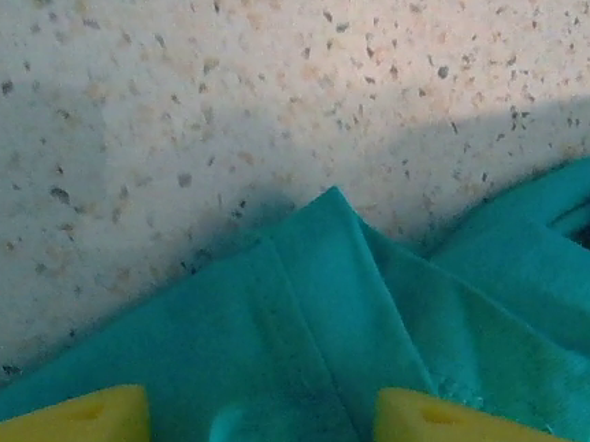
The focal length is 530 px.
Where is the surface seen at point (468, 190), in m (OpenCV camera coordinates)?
(0.047, -0.008, 0.149)

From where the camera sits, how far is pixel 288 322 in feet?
0.32

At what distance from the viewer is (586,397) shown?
9.2cm

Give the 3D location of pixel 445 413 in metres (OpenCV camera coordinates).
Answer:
(0.022, 0.029, 0.081)

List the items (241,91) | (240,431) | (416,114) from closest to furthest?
(240,431), (241,91), (416,114)

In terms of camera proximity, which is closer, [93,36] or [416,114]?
[93,36]

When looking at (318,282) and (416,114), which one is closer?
(318,282)

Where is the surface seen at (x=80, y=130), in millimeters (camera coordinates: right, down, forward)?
(-43, -18, 102)

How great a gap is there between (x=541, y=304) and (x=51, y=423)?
0.302ft

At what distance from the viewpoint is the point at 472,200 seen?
0.15 metres

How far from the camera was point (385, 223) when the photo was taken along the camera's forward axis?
0.453ft

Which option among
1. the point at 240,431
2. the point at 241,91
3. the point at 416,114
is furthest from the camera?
the point at 416,114

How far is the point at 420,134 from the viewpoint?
0.14m

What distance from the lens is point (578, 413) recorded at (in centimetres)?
9.2

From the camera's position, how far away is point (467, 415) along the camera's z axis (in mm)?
80

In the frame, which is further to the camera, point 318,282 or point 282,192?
point 282,192

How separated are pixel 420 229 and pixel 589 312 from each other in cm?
4.6

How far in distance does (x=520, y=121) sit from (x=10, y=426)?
5.71 inches

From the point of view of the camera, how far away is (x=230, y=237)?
0.12 m

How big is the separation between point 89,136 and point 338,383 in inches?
2.65

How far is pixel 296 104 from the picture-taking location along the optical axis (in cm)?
12.3

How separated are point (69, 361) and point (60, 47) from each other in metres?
0.06

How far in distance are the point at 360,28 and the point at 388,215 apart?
0.05m
